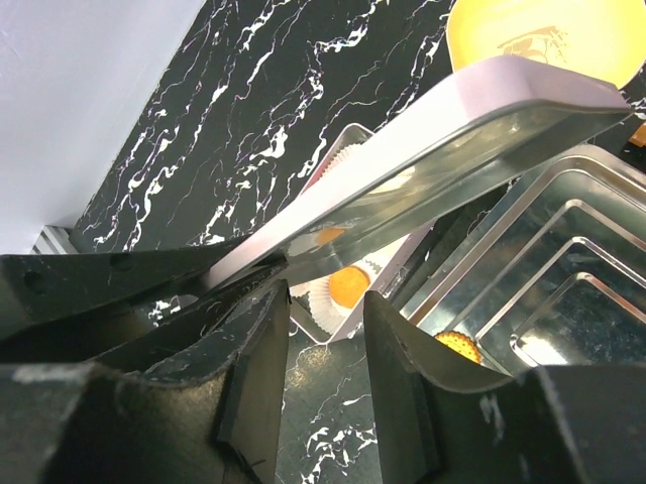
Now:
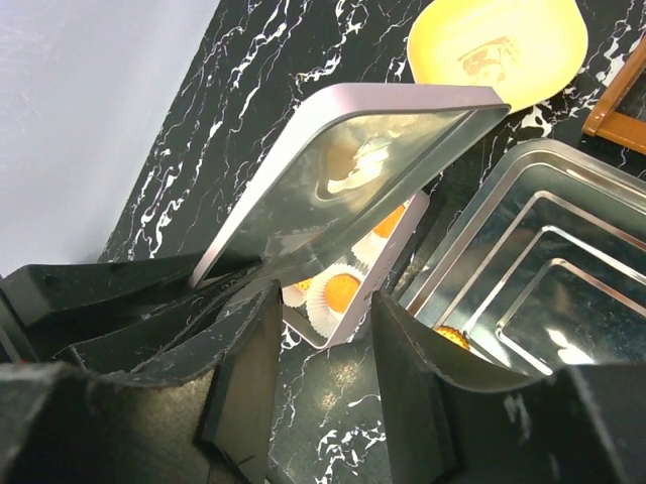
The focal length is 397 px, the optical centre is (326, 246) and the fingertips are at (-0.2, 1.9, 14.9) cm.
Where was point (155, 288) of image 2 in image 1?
[163, 288]
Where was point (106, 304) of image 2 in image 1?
[102, 307]
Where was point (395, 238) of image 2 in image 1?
[413, 234]
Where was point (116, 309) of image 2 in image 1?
[109, 308]
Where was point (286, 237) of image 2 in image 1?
[313, 234]
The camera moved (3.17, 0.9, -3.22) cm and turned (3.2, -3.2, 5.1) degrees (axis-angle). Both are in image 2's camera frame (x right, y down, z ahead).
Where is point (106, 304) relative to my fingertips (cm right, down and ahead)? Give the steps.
Match in image 1: (102, 307)
Lens distortion: small
With the camera's turn undone = (102, 307) rotated by (-3.2, 3.2, -5.1) degrees = (135, 346)
Parallax in y = 346 - 304 = 42 px
Pixels from centre = 346 - 246 = 100 px
Depth = (focal length * move down - pixels from centre * move ahead) / parallax = (397 * 0.9 - 100 * (-3.22)) / 42 = (357.3 - (-322)) / 42 = 679.3 / 42 = 16.2 cm
Right of the camera = (x - centre x) * depth / focal length = (106 - 326) * 16.2 / 397 = -9.0 cm
Down from the camera = (y - centre y) * depth / focal length = (304 - 246) * 16.2 / 397 = 2.4 cm
Offset = (right, down, depth) - fingertips = (-9.0, 2.4, 16.2) - (-0.2, 1.9, 14.9) = (-8.8, 0.5, 1.3) cm
Would closing now pinch that exact spot? no
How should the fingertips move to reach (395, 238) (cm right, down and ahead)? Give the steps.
Match in image 1: (413, 234)
Lens distortion: small
With the camera's turn undone = (413, 234) rotated by (-3.2, 3.2, -5.1) degrees = (436, 247)
Parallax in x = 436 - 395 = 41 px
Pixels from centre = 436 - 326 = 110 px
Depth = (focal length * move right - pixels from centre * move ahead) / parallax = (397 * 3.17 - 110 * (-3.22)) / 41 = (1258.49 - (-354.2)) / 41 = 1612.69 / 41 = 39.3 cm
Right of the camera = (x - centre x) * depth / focal length = (395 - 326) * 39.3 / 397 = 6.8 cm
Down from the camera = (y - centre y) * depth / focal length = (238 - 246) * 39.3 / 397 = -0.8 cm
Offset = (right, down, depth) - fingertips = (6.8, -0.8, 39.3) - (-0.2, 1.9, 14.9) = (7.0, -2.7, 24.4) cm
Would closing now pinch that exact spot? no
